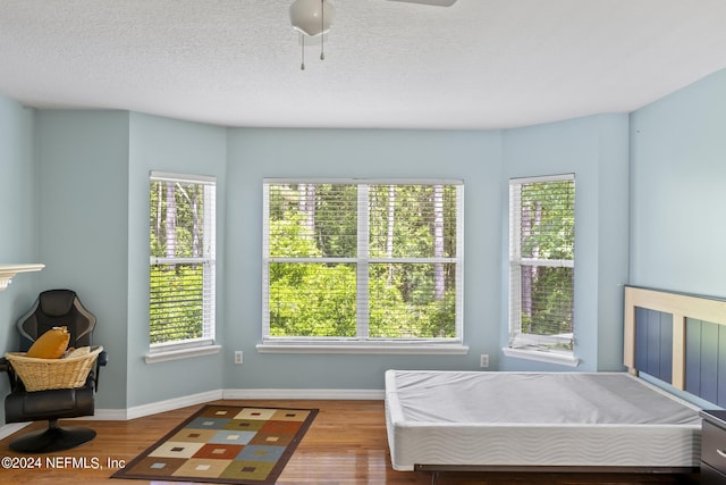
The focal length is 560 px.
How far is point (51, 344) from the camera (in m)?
3.771
